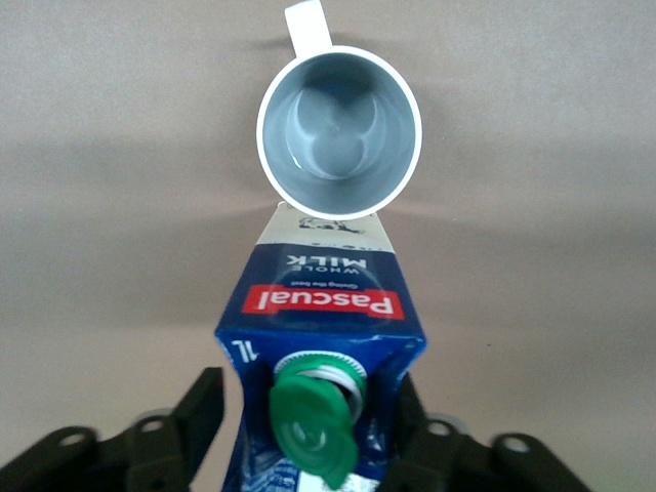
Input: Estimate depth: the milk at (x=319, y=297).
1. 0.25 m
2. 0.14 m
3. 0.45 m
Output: 2.
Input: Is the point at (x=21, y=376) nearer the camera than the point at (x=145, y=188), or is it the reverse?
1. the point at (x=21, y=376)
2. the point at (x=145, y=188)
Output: 2.
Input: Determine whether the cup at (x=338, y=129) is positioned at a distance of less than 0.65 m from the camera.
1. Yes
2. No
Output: 1.
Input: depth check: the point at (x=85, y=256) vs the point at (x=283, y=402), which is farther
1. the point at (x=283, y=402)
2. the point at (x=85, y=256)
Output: 2.
